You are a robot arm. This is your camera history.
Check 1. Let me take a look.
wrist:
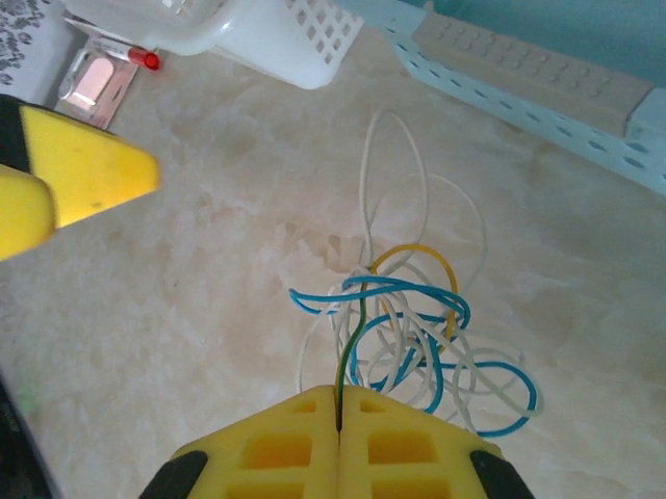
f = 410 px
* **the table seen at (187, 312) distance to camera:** 0.30 m
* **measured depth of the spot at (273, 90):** 0.31 m
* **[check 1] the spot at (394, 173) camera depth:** 0.24 m
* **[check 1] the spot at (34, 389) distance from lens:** 0.39 m
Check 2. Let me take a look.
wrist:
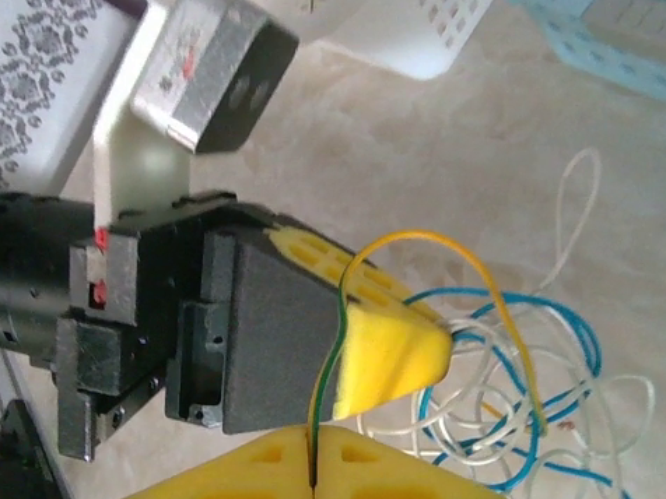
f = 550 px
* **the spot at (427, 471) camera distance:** 0.07 m
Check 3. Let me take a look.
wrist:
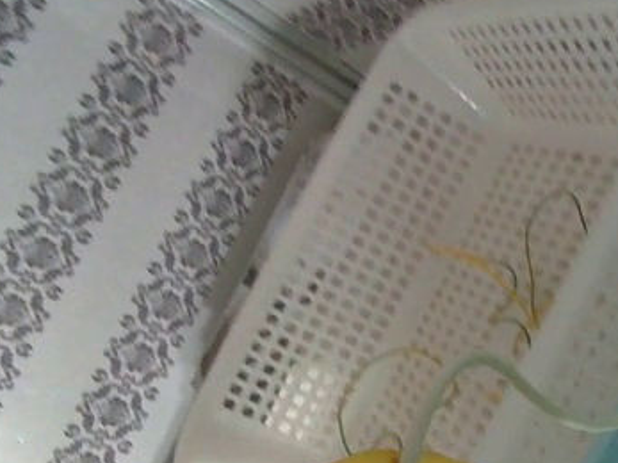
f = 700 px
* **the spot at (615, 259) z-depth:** 0.24 m
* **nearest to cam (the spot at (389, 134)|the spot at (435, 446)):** The spot at (435, 446)
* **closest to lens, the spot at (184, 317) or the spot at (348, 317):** The spot at (348, 317)
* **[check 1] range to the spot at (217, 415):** 0.26 m
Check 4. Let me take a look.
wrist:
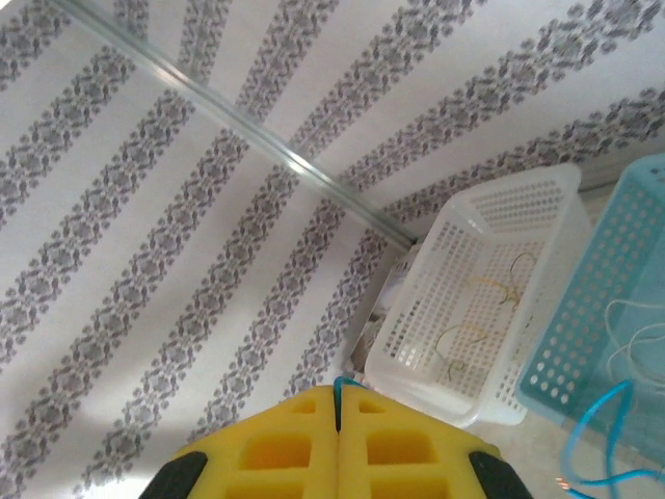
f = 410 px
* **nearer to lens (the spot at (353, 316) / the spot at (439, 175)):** The spot at (439, 175)
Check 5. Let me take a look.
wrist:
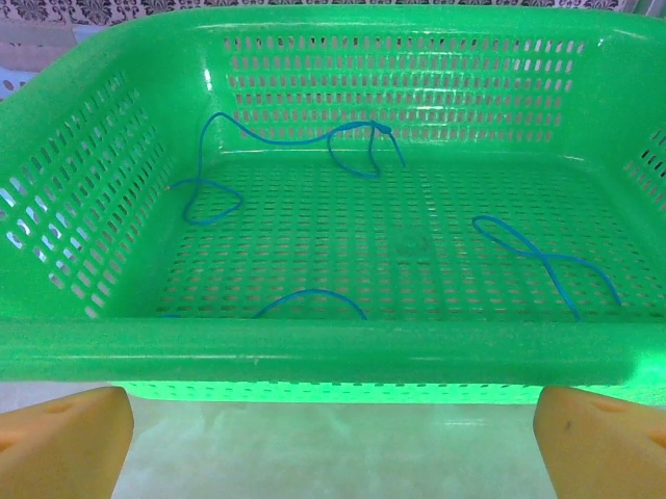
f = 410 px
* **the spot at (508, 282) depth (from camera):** 0.23 m
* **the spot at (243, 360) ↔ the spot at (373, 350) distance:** 0.03 m
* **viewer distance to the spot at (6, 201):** 0.16 m
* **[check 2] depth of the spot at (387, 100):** 0.33 m
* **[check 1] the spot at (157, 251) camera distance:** 0.34 m
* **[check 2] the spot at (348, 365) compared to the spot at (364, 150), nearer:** The spot at (348, 365)
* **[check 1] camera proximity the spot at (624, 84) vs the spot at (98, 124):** The spot at (624, 84)
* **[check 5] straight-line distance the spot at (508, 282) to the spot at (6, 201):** 0.24 m
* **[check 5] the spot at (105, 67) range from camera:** 0.22 m
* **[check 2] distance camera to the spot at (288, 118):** 0.38 m
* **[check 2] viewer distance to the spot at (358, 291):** 0.16 m
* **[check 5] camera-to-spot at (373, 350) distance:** 0.10 m
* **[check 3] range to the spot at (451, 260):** 0.48 m
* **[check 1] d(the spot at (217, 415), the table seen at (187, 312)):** 0.08 m
